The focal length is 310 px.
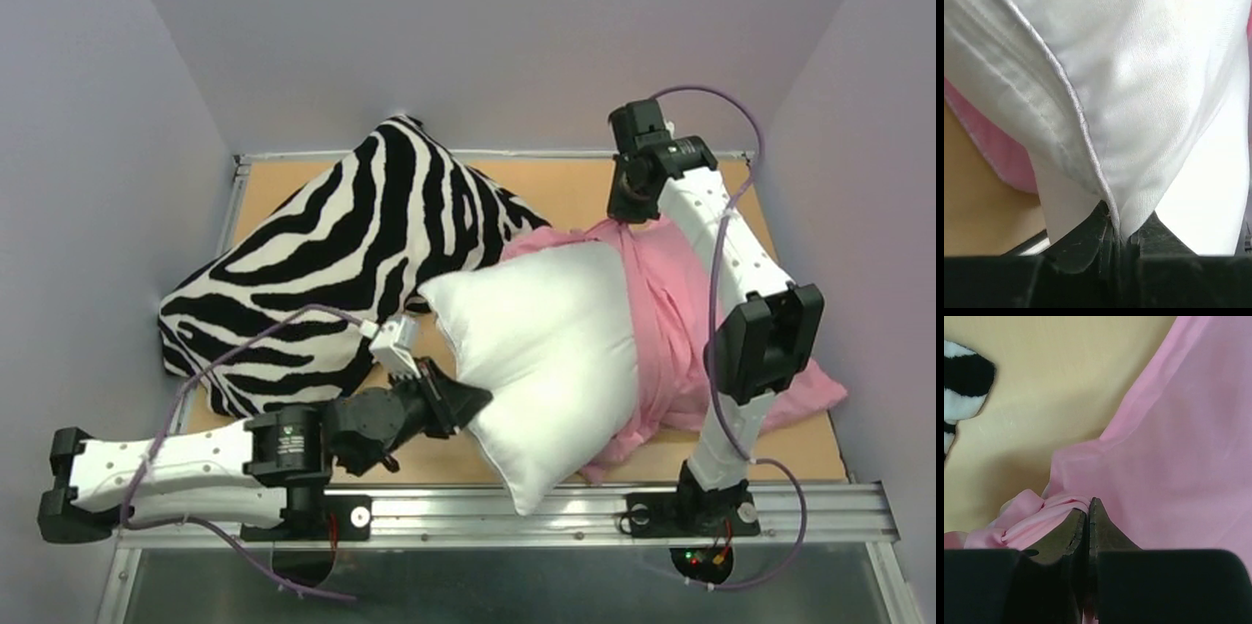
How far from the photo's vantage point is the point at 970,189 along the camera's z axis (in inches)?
12.56

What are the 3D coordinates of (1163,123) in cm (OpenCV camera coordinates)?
(2.6, -1.3, 12.4)

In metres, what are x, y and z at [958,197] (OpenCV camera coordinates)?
(-0.129, 0.042, 0.311)

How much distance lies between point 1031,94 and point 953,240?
9.27 inches

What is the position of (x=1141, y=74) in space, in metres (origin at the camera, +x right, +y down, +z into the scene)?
(0.017, -0.032, 0.125)

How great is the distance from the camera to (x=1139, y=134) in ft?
0.395

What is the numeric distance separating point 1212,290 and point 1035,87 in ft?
0.328

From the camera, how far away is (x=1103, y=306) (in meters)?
0.071

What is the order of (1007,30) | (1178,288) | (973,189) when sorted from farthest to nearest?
(973,189)
(1007,30)
(1178,288)

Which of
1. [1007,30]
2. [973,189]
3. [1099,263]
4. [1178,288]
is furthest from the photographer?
[973,189]

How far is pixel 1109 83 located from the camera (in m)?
0.120

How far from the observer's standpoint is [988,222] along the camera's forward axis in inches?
12.79

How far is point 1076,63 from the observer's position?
116 mm

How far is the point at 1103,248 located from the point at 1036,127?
54 millimetres

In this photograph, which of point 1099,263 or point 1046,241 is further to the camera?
point 1046,241

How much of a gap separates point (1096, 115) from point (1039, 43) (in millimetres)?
31

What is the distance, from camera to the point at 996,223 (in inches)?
13.00

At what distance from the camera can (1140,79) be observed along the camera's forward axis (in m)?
0.125

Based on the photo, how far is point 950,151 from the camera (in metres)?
0.312

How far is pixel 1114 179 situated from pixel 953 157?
24.4 cm

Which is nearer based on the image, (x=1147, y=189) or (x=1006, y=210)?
(x=1147, y=189)

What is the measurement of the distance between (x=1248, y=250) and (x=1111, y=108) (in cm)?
69.9

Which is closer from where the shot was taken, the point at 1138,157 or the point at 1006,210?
the point at 1138,157
